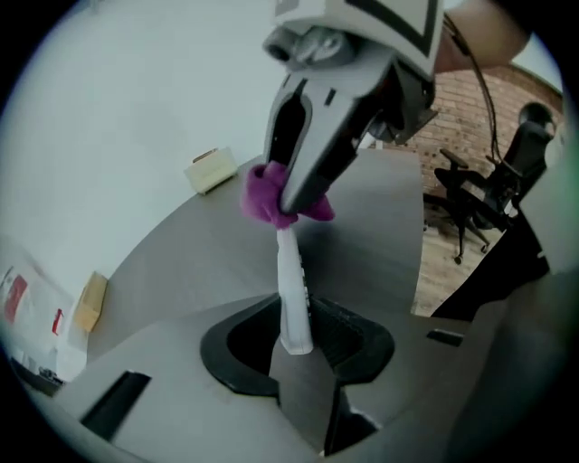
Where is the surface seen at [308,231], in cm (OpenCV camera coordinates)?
(2.5, 0.3, 19.9)

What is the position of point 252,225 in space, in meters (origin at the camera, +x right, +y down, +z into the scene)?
(-0.072, -0.008, 0.250)

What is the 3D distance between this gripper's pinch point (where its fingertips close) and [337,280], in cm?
4.9

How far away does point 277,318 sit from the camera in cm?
9.2

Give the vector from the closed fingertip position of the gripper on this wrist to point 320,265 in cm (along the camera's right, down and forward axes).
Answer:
(2.7, -1.2, 4.5)

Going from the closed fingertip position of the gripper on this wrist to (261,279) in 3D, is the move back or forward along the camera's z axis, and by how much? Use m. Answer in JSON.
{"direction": "forward", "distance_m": 0.053}

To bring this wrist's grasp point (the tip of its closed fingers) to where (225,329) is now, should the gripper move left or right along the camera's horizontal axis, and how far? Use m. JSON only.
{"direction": "left", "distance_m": 0.039}

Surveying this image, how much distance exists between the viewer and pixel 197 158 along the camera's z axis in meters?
0.413

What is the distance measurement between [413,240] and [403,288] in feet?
0.226

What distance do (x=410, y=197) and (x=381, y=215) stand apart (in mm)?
81

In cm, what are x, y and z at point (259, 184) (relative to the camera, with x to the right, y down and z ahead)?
(-2.7, -3.9, 11.1)

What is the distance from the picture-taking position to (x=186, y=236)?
299 mm

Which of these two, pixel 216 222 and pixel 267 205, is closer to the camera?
pixel 267 205

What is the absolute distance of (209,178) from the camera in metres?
0.465

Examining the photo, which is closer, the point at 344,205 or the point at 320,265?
the point at 320,265

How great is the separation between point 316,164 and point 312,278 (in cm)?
11.7

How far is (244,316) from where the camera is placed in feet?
0.212

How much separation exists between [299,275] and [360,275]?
0.232 ft

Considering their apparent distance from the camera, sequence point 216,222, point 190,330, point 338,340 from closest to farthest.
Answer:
point 338,340
point 190,330
point 216,222

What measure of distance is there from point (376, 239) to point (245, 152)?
0.778m

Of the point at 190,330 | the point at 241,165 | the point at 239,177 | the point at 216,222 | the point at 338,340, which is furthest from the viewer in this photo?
the point at 241,165

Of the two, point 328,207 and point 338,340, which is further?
point 328,207

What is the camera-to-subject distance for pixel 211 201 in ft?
1.366

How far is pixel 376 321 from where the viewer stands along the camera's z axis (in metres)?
0.096

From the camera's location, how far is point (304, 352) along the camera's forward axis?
83 mm

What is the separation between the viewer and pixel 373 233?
0.165 metres

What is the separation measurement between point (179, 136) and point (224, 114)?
24.8cm
